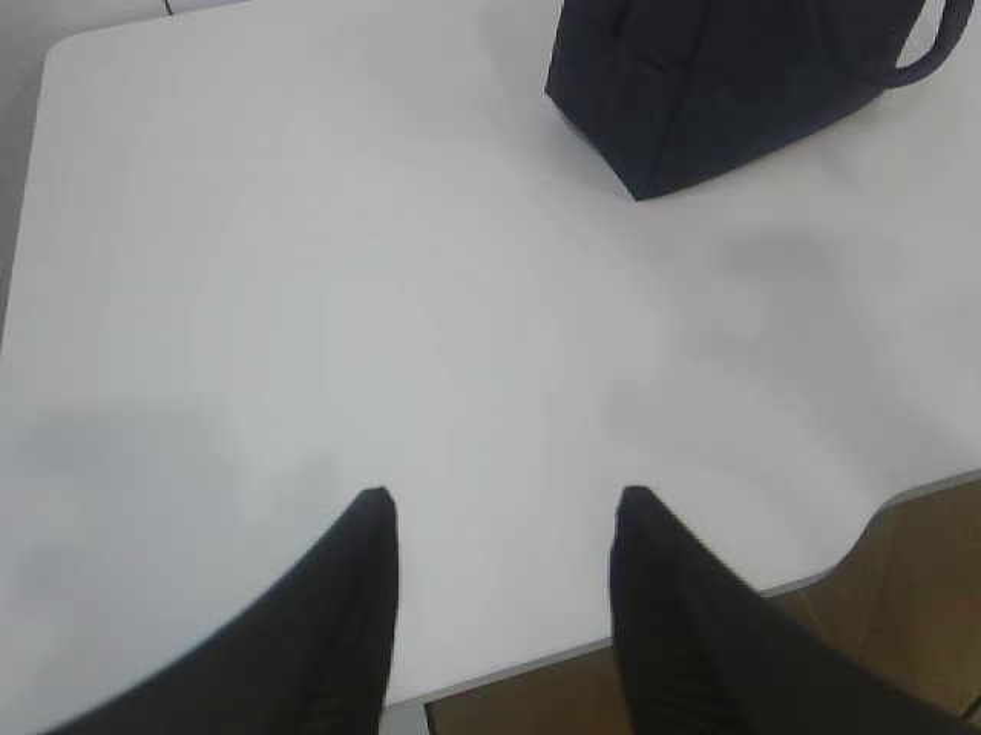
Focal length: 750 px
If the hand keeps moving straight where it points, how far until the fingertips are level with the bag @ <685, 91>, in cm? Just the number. 37.3
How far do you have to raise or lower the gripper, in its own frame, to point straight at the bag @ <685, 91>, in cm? 5.4 up
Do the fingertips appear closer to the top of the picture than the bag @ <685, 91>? no
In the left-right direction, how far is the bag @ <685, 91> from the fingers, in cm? 11.0 to the right
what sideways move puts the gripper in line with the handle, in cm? 20.4 to the right
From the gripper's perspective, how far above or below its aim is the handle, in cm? 6.3 up
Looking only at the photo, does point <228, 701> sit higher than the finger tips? no
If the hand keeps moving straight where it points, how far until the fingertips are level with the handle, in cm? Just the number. 32.6
